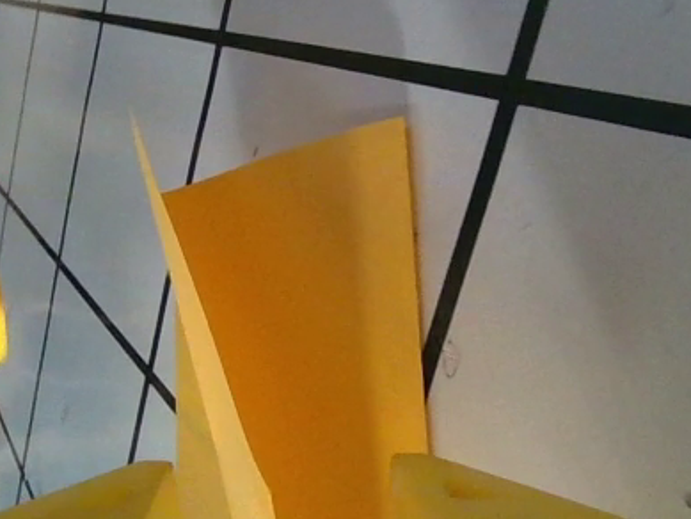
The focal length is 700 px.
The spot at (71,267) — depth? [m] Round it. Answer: 0.27 m
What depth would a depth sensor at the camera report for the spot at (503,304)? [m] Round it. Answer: 0.11 m
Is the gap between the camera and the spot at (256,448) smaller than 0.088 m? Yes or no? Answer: No
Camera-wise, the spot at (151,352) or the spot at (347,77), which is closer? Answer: The spot at (347,77)
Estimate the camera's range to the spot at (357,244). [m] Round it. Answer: 0.13 m
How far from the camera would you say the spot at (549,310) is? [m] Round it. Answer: 0.11 m
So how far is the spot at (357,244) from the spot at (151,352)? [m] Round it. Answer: 0.10 m
